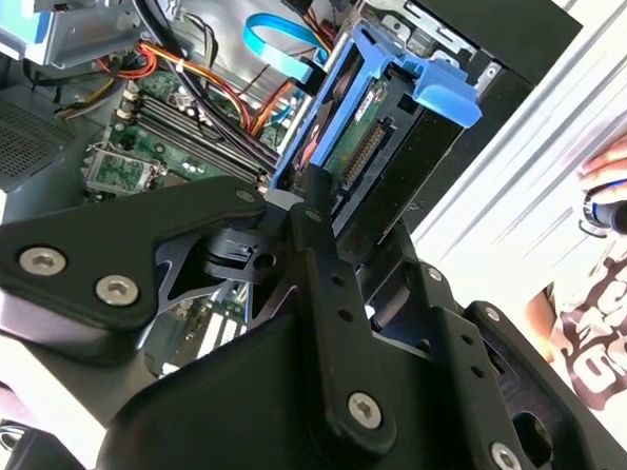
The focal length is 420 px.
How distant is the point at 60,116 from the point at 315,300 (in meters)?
0.420

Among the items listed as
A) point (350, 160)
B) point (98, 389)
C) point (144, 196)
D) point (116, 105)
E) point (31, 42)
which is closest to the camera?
point (98, 389)

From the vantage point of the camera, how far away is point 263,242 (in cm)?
11.3

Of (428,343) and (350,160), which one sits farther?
(350,160)

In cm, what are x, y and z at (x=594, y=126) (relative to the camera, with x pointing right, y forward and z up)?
(28.1, 40.8, 10.8)

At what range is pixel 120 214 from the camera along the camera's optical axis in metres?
0.083

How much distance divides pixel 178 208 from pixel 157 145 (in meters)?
0.367

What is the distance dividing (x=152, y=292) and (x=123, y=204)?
2.5 cm

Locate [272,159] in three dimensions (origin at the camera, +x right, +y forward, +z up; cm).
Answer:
(-3.4, 34.9, 6.3)

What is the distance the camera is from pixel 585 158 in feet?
1.396

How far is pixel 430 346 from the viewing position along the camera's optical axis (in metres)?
0.096

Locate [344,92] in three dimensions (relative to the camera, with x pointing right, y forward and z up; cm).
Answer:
(1.2, 15.7, 5.4)

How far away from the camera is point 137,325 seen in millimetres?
65

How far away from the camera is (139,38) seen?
35.2 cm

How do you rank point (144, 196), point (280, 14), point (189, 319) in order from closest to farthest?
point (144, 196) < point (280, 14) < point (189, 319)

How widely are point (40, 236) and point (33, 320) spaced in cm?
1.6

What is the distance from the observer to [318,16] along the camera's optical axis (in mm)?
360

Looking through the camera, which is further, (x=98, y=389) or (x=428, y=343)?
(x=428, y=343)

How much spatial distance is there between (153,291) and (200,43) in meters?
0.370

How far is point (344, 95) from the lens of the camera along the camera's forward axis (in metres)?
0.156

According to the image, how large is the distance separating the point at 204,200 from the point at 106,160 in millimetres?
390

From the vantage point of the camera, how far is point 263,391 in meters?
0.067

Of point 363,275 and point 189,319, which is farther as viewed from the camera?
point 189,319
